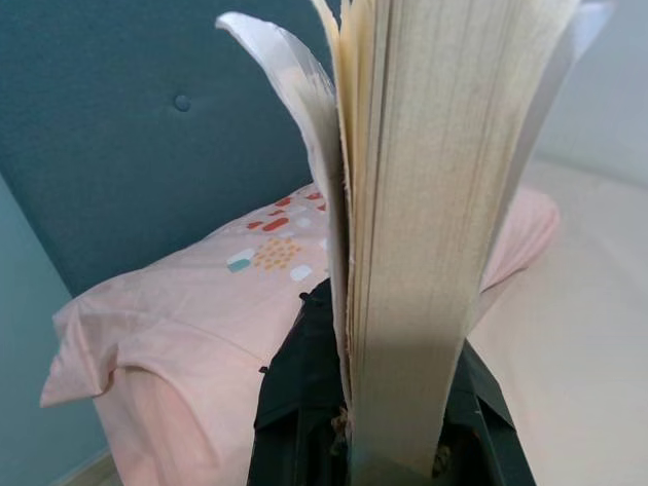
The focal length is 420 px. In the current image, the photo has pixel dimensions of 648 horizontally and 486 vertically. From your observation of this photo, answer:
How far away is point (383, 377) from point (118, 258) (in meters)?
0.600

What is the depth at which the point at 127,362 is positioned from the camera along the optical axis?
385mm

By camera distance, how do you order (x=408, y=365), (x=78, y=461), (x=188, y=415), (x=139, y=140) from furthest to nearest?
1. (x=78, y=461)
2. (x=139, y=140)
3. (x=188, y=415)
4. (x=408, y=365)

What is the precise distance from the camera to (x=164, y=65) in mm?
523

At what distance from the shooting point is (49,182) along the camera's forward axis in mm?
492

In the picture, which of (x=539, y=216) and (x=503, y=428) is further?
(x=539, y=216)

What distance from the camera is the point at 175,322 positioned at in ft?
1.331

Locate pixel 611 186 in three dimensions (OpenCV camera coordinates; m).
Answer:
(0.545, -0.107, 0.793)

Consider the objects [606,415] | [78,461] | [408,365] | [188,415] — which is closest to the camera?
[408,365]

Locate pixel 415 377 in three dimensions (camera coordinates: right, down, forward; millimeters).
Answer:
(13, 20, 62)

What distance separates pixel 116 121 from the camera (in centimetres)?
51.3

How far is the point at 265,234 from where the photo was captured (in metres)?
0.510

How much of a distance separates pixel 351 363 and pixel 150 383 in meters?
0.365

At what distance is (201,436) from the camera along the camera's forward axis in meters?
0.337

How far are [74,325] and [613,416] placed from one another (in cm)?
58.5

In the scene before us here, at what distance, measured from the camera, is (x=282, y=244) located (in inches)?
19.06

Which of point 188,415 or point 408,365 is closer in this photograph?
point 408,365

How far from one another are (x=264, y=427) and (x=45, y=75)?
1.727 ft

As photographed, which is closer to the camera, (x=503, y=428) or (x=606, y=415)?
(x=503, y=428)

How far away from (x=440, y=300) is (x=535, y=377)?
1.594 feet

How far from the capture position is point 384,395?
0.063 meters

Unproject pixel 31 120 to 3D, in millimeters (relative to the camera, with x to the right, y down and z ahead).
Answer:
(-321, -134, 457)

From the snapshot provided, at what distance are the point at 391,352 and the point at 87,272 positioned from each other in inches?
23.74
